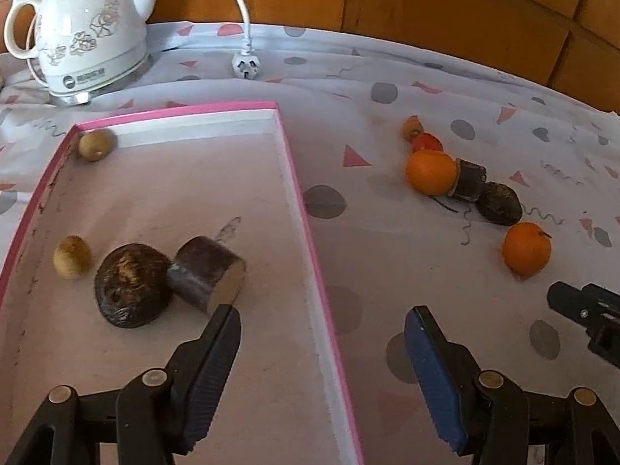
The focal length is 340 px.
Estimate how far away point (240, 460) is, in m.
0.123
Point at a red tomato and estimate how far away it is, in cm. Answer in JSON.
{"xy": [424, 140], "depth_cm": 29.1}
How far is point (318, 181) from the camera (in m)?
0.255
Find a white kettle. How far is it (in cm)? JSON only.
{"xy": [91, 18], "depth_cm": 25.7}
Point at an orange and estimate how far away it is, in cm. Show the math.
Position in the image: (430, 170)
Opposite edges: (426, 195), (435, 150)
Apparent size = sqrt((435 - 426)^2 + (195 - 150)^2) = 46 px
Real size: about 3.6 cm
Distance = focal length * real size / apparent size = 340 * 3.6 / 46 = 26.6 cm
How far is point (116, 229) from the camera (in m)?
0.200
